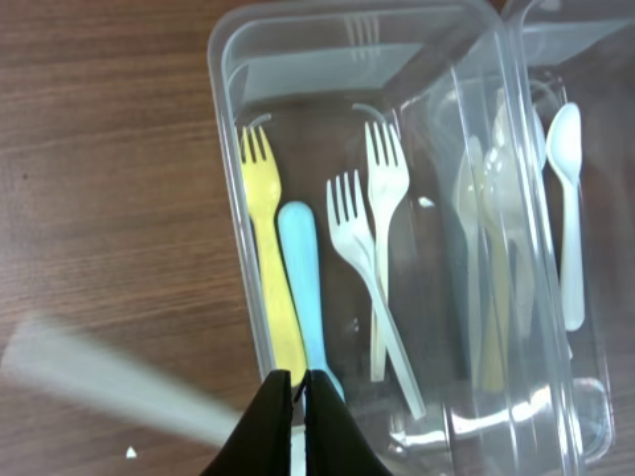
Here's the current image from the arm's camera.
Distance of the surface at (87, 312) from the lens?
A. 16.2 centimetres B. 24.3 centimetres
B
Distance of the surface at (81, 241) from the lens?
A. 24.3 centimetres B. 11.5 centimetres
A
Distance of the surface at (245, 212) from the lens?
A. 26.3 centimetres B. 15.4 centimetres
A
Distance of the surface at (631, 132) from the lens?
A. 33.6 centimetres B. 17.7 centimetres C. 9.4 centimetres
A
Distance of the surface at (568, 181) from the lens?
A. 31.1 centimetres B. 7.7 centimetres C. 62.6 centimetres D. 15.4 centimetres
A
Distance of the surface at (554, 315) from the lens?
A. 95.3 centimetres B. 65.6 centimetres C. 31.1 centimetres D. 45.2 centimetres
C
